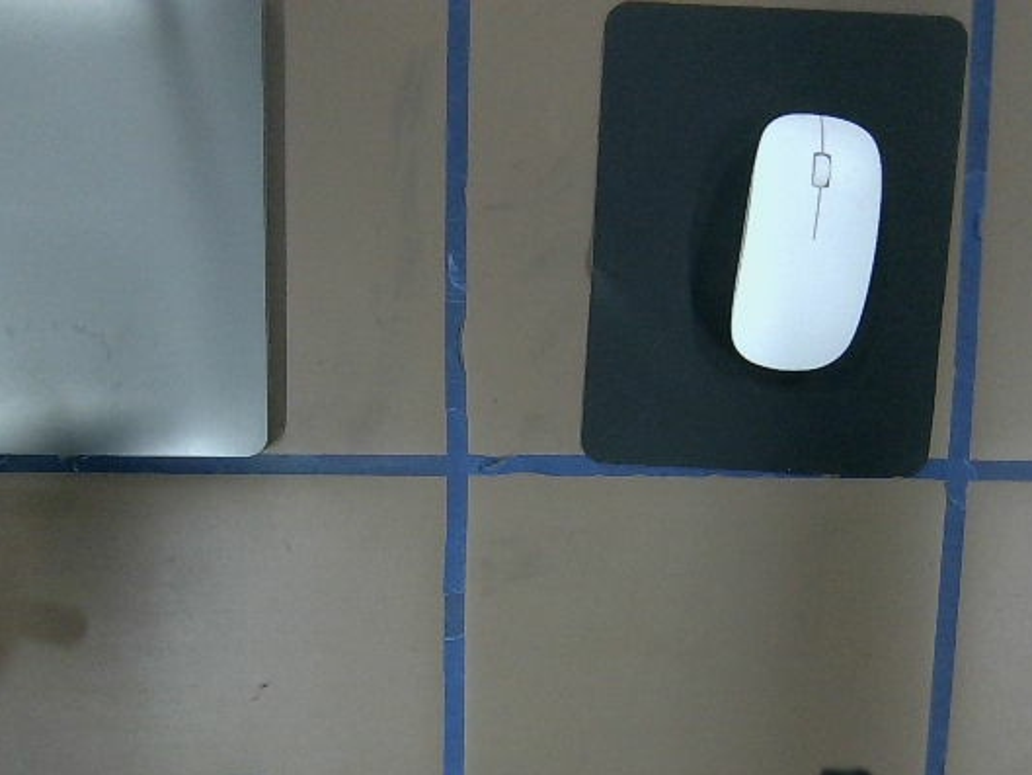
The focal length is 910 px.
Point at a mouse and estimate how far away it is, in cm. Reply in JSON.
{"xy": [814, 194], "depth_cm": 39.4}
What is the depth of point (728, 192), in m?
0.417
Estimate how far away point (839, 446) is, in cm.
43.0
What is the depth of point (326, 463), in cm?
43.3
